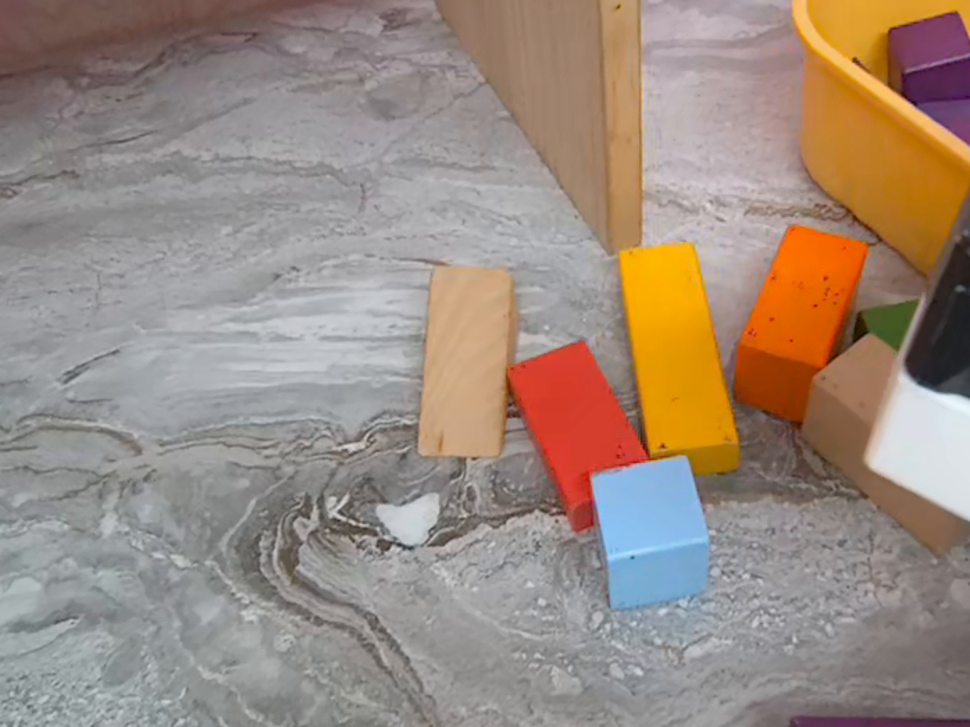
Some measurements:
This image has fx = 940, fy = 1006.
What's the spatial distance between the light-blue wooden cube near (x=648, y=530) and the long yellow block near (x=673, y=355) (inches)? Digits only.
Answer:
3.0
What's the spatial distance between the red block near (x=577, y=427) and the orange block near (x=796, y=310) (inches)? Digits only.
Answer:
3.2
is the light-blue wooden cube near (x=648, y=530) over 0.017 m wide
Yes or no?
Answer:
yes
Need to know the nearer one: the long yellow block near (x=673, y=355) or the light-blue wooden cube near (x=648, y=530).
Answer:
light-blue wooden cube
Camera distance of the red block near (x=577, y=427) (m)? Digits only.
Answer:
0.308
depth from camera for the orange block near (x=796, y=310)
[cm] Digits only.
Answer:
31.2
